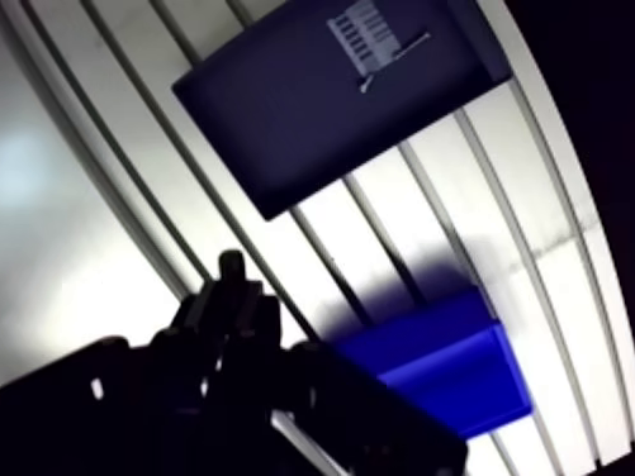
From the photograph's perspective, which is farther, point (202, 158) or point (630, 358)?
point (630, 358)

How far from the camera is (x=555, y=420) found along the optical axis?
0.450 meters

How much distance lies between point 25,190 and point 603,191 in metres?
1.390

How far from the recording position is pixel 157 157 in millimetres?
379

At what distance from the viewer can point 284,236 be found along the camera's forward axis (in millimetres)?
396

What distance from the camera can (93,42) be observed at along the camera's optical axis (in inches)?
13.55

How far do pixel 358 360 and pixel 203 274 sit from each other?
153 millimetres

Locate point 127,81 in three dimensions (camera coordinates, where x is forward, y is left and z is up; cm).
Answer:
(35.5, 15.3, 12.7)

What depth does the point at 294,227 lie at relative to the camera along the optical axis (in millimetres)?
392

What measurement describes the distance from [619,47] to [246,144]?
1218 mm

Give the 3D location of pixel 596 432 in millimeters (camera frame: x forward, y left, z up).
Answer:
(454, -318, -220)

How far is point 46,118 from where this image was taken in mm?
359

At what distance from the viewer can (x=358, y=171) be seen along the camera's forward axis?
370 mm

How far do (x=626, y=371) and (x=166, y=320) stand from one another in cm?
46.6

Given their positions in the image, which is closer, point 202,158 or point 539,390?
point 202,158

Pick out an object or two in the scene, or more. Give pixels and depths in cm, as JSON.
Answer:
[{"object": "blue bin", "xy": [448, 370], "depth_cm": 42.9}]

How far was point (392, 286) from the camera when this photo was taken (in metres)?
0.405
